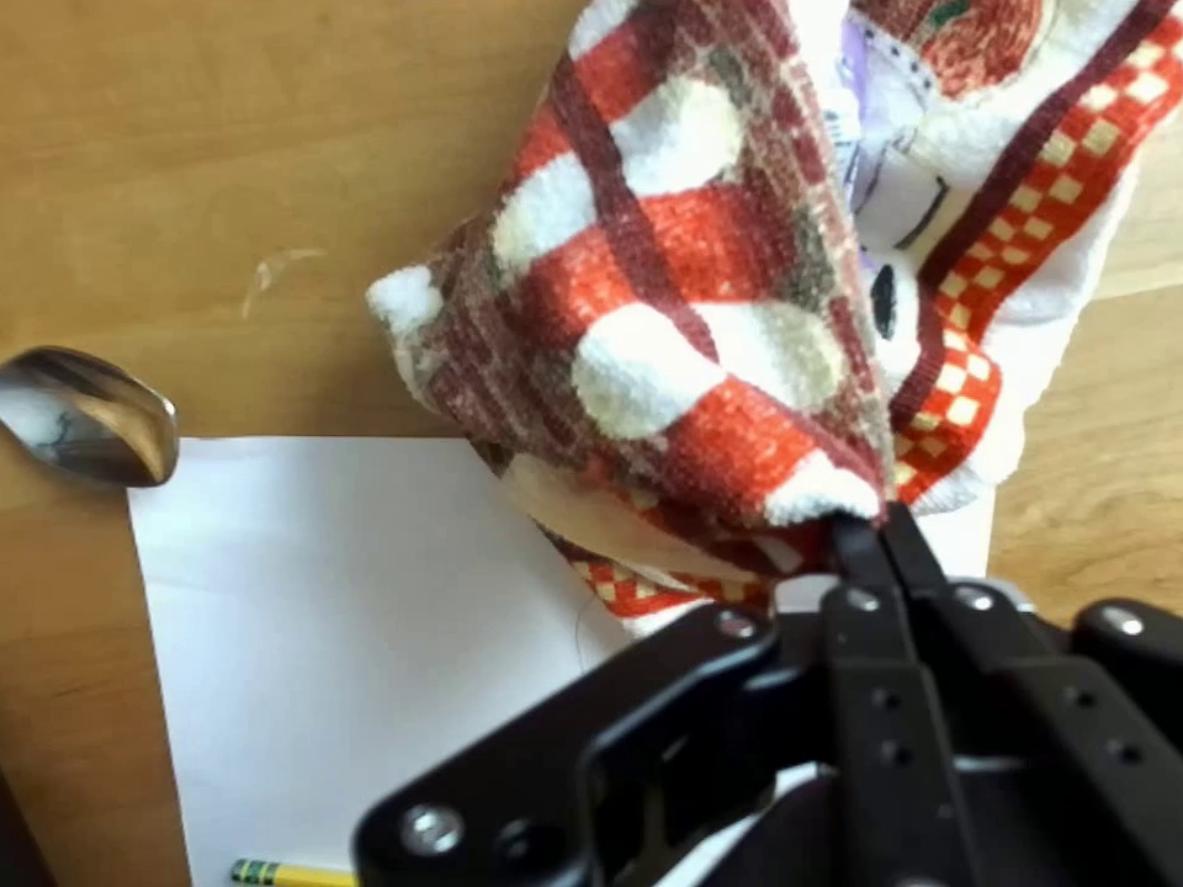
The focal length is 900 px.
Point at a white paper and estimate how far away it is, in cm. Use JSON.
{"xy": [377, 614], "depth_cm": 30.8}
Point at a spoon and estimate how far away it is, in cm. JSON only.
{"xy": [88, 417], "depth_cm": 26.5}
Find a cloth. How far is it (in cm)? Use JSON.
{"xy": [733, 334], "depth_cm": 16.8}
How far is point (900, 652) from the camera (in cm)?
11.2
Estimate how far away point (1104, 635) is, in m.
0.118
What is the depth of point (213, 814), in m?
0.331
